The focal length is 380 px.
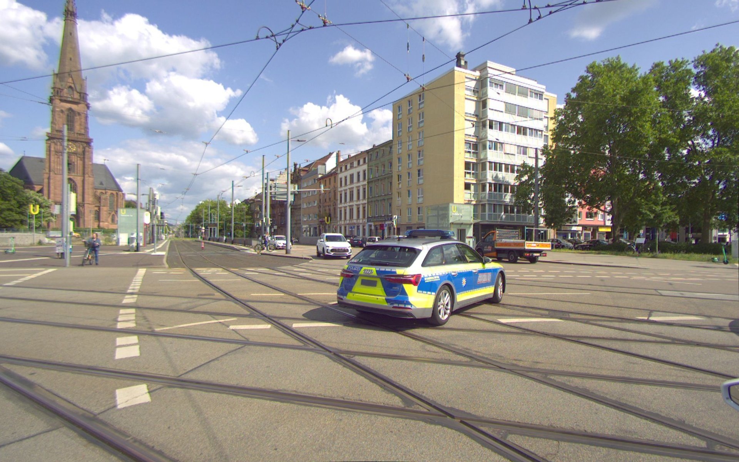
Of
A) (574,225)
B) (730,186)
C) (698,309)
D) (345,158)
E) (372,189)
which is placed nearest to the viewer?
(698,309)

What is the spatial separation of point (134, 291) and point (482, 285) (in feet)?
27.6

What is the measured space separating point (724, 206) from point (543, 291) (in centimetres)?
3779

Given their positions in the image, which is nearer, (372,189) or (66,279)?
(66,279)

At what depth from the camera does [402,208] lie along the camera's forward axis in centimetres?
6007

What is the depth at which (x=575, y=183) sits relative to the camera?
142 ft

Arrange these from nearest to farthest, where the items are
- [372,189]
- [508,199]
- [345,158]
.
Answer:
[508,199], [372,189], [345,158]

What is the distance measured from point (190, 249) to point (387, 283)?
33689 mm

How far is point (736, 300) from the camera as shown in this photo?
8.93 meters

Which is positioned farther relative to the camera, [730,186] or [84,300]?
[730,186]

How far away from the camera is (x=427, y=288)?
21.5 ft

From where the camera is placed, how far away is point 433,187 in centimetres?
5291

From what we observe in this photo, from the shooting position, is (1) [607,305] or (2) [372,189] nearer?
(1) [607,305]

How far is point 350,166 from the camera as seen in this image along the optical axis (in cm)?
7744

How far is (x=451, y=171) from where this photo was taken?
4978 cm

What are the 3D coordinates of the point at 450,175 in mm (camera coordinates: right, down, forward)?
(10300, -7364, 49774)

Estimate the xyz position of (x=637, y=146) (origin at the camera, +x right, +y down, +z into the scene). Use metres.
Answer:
(25.21, -7.98, 36.07)

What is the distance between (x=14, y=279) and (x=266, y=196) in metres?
23.4

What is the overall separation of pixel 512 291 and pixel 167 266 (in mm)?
14266

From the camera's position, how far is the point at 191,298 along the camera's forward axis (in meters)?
8.72

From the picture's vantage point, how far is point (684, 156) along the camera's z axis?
37.7m

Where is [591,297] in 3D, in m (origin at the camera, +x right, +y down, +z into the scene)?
(5.36, 1.48, 9.27)

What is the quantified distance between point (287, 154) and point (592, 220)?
56.3 metres
